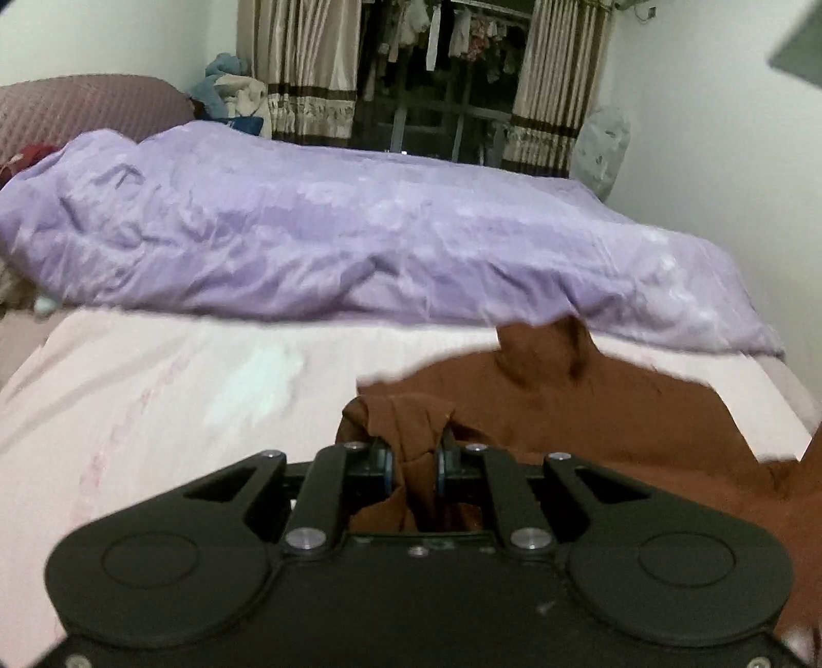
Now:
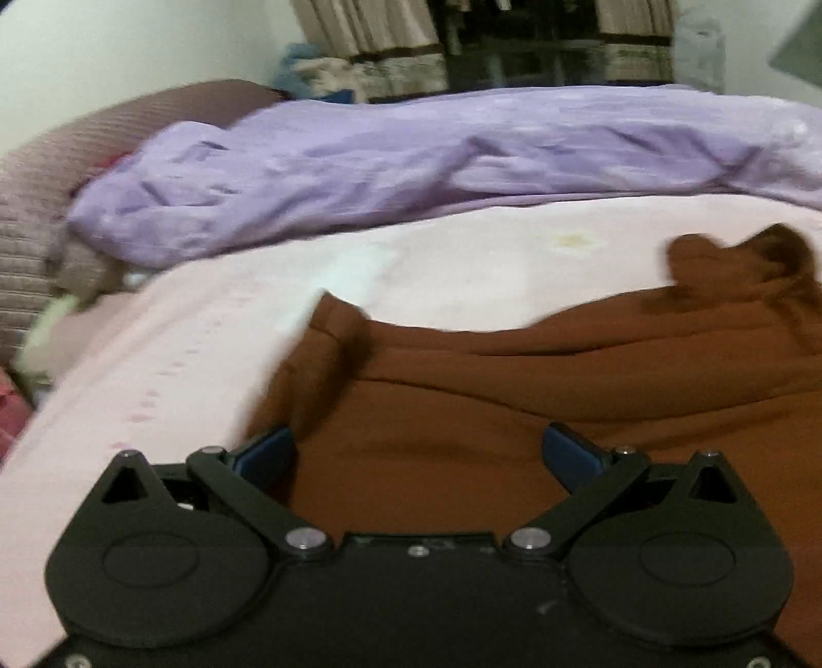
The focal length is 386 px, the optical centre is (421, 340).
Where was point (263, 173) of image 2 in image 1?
[178, 227]
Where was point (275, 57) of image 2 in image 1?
[201, 63]
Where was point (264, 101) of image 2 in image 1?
[181, 116]
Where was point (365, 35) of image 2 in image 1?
[291, 65]
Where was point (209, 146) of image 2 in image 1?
[127, 170]
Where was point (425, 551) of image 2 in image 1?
on the gripper
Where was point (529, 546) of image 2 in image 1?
on the gripper
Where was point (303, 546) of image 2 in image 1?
on the gripper
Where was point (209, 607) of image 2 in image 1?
on the gripper
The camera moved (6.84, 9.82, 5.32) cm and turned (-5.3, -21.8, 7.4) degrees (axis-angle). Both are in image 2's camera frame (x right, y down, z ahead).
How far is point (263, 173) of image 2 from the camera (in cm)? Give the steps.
In image 1: (178, 227)
Lens distortion: too large to triangulate
Depth ≈ 61.4 cm
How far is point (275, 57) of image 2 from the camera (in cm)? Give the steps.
In image 1: (201, 63)
Lens distortion: too large to triangulate
Depth ≈ 187.8 cm
